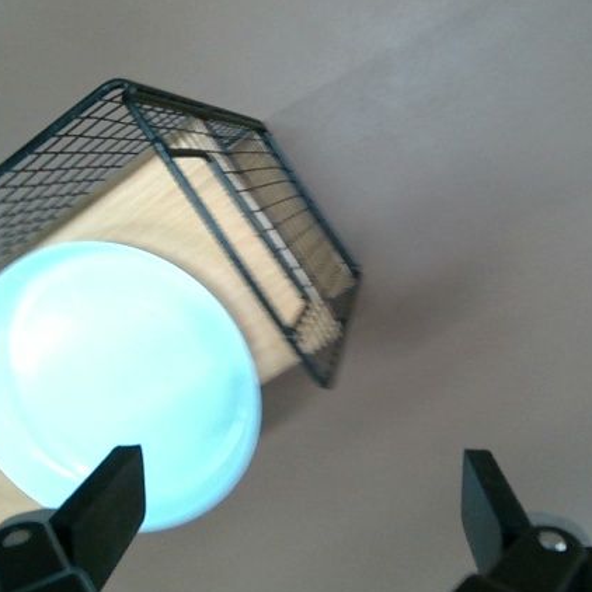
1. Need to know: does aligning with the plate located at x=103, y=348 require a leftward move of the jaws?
Yes.
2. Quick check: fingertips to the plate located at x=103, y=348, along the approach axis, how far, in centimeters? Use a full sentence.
Along the tool axis, the plate located at x=103, y=348 sits beyond the tool tip by 17.0 centimeters.
